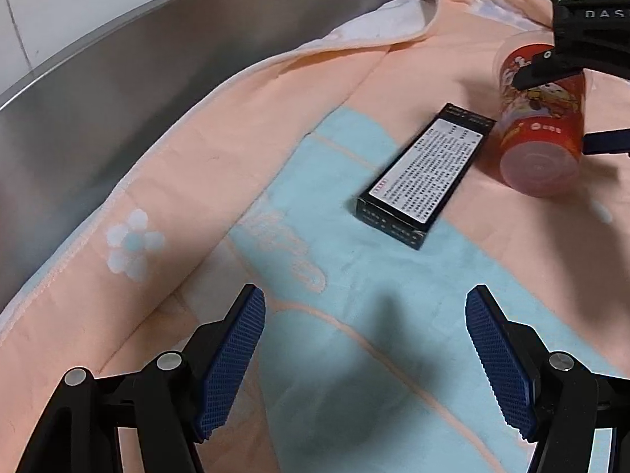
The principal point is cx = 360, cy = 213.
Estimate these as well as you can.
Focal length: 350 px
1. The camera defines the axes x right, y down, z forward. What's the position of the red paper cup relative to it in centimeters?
[10.9, -4.3, 19.4]
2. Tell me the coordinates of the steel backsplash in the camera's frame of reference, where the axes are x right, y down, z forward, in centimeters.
[-14.8, -7.1, 18.2]
